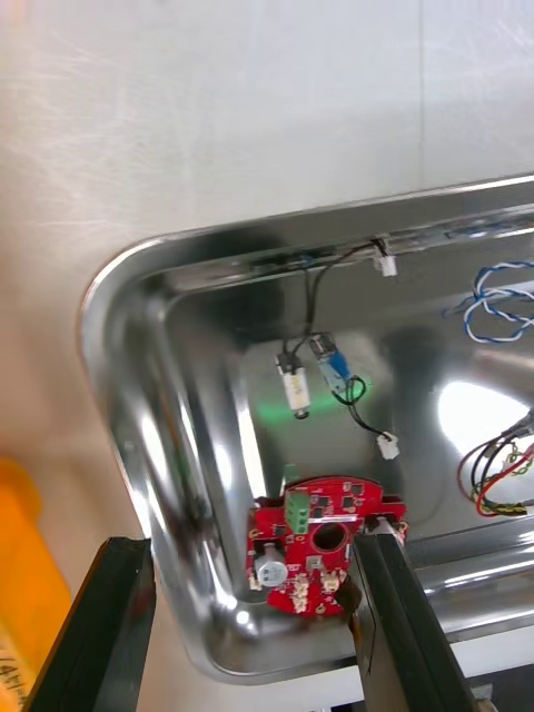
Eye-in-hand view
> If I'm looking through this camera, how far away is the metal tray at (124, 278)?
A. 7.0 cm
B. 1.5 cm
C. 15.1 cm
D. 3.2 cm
C
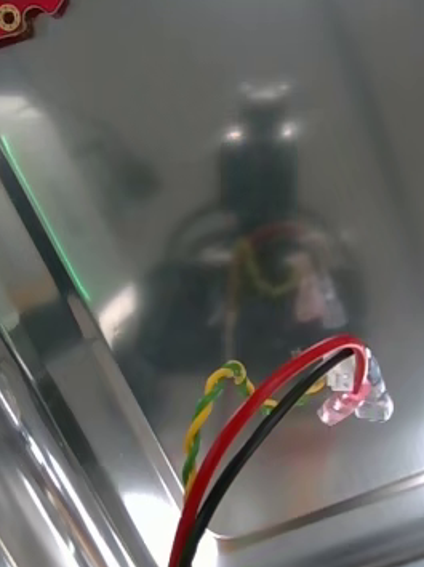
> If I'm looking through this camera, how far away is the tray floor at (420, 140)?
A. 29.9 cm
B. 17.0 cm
B
